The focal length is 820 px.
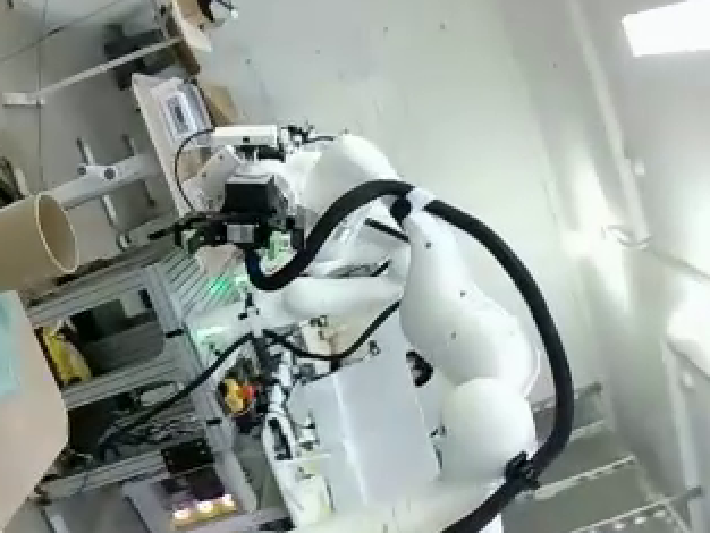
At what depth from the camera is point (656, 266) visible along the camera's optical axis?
13.133ft

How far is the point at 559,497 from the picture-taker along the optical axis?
4.734 meters

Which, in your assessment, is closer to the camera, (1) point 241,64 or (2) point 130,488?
(2) point 130,488

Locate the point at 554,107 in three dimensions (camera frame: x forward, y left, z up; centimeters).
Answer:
(489.9, -122.3, 97.5)

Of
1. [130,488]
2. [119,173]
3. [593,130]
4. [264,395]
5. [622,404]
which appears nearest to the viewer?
[119,173]

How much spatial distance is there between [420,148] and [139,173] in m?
3.249

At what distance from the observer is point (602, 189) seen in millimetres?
4515

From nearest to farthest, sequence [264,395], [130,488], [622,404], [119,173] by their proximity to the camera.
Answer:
[119,173] < [264,395] < [130,488] < [622,404]

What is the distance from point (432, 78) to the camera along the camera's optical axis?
5.292 metres

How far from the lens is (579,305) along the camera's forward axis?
5.478 metres

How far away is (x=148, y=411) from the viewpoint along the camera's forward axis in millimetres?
2633

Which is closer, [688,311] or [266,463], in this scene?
[266,463]

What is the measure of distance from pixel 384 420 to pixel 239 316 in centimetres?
59.6

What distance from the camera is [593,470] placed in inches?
192.13

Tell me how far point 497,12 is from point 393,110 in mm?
940

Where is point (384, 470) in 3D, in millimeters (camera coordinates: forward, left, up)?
(2642, -102, -664)

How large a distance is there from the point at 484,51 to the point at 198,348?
11.509ft

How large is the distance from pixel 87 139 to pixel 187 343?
2212 millimetres

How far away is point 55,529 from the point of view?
8.363 ft

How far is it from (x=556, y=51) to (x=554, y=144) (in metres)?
0.799

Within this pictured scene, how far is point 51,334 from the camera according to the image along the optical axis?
8.109ft

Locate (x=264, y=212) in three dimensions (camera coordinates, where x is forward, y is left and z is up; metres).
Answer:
(1.052, 0.115, 0.070)

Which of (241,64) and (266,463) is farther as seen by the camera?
(241,64)
